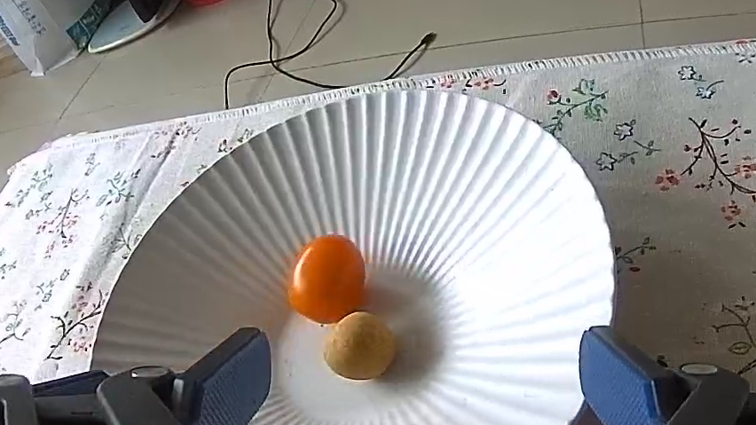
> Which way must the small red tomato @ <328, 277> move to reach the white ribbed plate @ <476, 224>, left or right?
Right.
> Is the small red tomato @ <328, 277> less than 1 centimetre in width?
No.
